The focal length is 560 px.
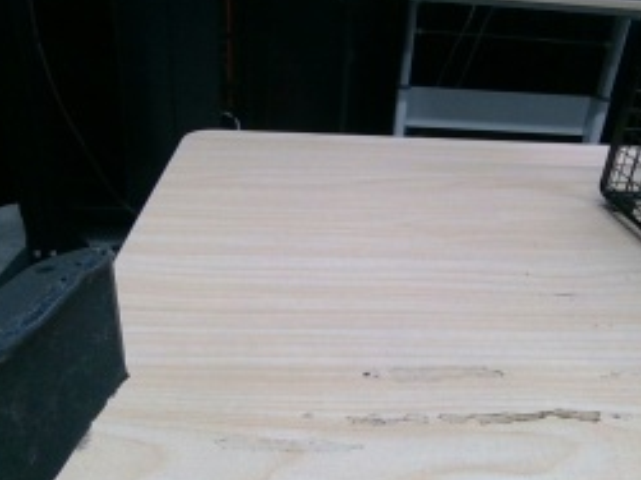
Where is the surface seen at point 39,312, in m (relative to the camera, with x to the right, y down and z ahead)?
(-0.033, 0.008, 0.066)

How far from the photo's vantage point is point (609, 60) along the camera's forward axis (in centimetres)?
177.5

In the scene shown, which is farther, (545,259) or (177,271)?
(545,259)

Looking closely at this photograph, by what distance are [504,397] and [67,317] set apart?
0.598 feet

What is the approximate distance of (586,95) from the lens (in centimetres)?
202.4

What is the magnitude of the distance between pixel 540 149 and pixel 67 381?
490 millimetres

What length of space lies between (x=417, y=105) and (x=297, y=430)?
176.3cm

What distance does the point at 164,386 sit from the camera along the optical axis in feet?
0.688

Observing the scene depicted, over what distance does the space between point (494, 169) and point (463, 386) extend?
10.20 inches

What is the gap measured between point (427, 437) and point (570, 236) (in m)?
0.201

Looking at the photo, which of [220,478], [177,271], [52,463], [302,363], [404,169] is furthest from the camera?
[404,169]

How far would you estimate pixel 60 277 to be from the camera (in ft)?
0.242

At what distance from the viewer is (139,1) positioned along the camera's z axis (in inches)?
49.19

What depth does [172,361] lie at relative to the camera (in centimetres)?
22.3

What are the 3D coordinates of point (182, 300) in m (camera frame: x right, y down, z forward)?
(-0.063, 0.028, 0.260)

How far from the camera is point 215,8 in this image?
4.171ft

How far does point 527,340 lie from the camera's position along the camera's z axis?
24.4 cm

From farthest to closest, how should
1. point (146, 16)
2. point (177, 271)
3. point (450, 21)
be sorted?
point (450, 21) → point (146, 16) → point (177, 271)

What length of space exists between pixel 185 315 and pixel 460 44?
1888 mm

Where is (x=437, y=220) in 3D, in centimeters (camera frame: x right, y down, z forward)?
(7.5, -1.2, 34.9)

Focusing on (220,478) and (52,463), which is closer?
(52,463)

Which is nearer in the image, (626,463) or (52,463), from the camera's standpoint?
(52,463)

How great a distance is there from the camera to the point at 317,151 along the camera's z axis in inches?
17.63
